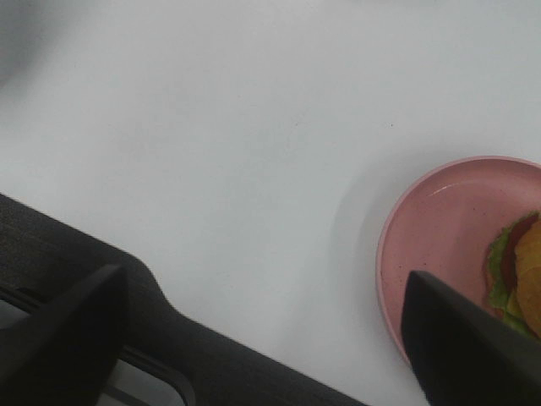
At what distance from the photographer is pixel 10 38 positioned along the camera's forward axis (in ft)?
1.272

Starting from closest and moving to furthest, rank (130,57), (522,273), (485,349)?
(485,349)
(522,273)
(130,57)

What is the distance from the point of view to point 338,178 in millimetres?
366

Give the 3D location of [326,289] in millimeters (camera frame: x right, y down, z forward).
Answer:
(45, 82, 340)

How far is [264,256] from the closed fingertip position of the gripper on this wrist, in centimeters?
22.6

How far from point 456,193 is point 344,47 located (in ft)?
0.550

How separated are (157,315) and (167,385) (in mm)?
52

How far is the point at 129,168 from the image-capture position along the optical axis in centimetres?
36.1

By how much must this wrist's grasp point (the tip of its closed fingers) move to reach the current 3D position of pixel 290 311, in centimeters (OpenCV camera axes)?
(1.6, 6.7, 21.4)

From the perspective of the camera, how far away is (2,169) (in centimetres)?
35.7

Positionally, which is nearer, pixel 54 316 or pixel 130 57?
pixel 54 316

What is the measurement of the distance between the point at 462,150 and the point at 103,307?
355mm

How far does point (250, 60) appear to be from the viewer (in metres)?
0.392

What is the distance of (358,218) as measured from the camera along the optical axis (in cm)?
35.7

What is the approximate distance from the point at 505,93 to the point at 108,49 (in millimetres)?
368

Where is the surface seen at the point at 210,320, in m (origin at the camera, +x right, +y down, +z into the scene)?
(-0.047, 0.104, 0.330)

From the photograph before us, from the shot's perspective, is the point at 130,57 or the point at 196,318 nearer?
the point at 196,318

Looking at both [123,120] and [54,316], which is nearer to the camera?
[54,316]

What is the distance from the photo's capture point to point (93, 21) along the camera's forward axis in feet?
1.294

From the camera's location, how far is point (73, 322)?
0.281 ft

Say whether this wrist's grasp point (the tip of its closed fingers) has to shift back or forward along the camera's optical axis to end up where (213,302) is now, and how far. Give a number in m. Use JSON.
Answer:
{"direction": "forward", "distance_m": 0.213}

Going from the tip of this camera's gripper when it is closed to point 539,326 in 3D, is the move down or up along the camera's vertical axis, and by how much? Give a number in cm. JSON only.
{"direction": "down", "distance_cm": 5.5}

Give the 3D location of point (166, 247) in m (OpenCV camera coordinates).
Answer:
(-0.085, 0.049, 0.344)

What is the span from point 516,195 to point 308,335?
209 millimetres

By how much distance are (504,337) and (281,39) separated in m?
0.359

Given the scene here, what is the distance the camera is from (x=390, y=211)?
0.331m

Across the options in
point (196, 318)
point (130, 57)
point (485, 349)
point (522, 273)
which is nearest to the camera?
point (485, 349)
